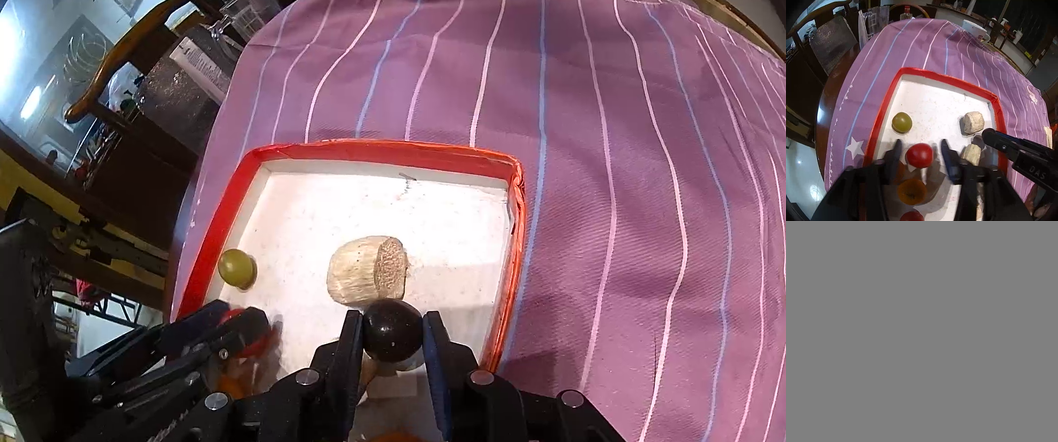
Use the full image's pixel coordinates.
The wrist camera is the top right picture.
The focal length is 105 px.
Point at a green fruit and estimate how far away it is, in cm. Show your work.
Pixel: (902, 123)
Edge pixels: (894, 116), (909, 130)
Size in pixels = √((909 - 894)² + (130 - 116)²) = 21 px
Actual size ≈ 2.8 cm
Distance = focal length × actual size / size in pixels = 105 × 2.8 / 21 = 14.0 cm
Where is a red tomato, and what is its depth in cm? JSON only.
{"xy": [919, 155], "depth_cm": 11.1}
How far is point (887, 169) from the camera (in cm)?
7.1
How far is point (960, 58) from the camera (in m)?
0.22
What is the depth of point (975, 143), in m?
0.15
